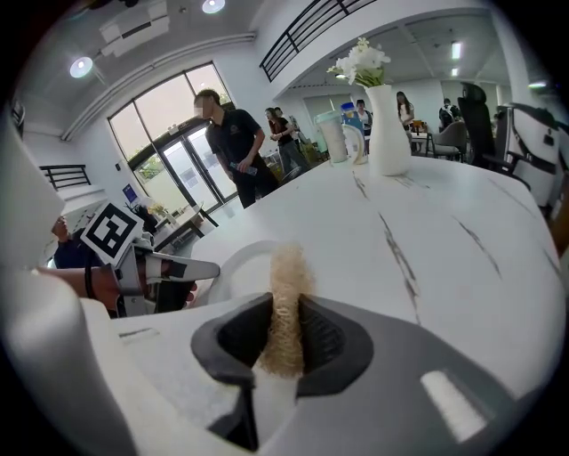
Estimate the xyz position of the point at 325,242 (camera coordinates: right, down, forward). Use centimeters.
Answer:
(5.9, 2.2, 19.1)

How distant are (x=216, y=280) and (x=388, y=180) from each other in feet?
1.312

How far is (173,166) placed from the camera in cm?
295.5

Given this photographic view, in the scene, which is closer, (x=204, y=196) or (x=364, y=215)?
(x=364, y=215)

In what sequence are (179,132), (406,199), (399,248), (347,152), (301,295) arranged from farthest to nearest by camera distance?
(179,132), (347,152), (406,199), (399,248), (301,295)

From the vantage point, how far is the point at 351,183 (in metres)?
0.302

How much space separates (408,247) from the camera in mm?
127

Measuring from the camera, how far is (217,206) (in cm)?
389.8

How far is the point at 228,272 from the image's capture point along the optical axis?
20.7 cm

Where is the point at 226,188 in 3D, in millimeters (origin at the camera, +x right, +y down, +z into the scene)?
(-1840, -1209, 3868)

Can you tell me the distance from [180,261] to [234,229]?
210mm

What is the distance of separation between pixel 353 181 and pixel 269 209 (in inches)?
9.11

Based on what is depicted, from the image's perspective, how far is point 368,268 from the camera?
5.25 inches

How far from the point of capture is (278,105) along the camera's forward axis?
3429 millimetres

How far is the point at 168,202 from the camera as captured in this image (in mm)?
3155

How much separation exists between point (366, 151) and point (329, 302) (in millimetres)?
474

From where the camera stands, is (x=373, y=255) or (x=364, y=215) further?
(x=364, y=215)

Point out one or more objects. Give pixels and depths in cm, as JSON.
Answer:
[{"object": "scrubber", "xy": [287, 303], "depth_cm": 8.6}]
